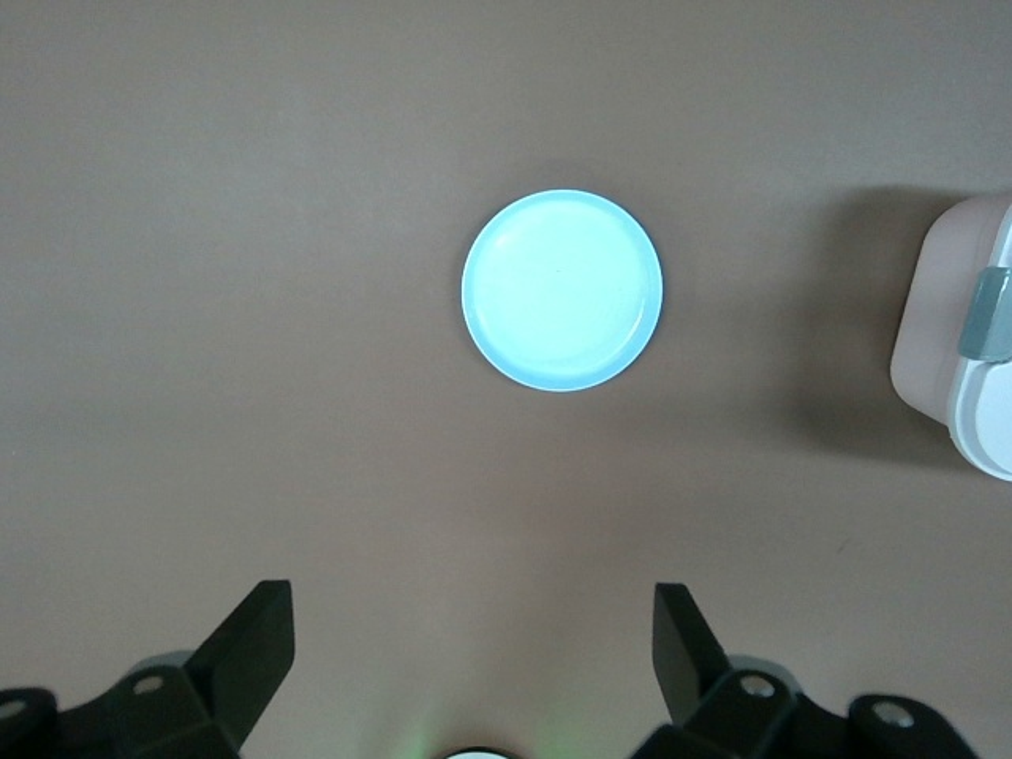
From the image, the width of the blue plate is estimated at 7.3 inches.
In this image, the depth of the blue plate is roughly 22.9 inches.
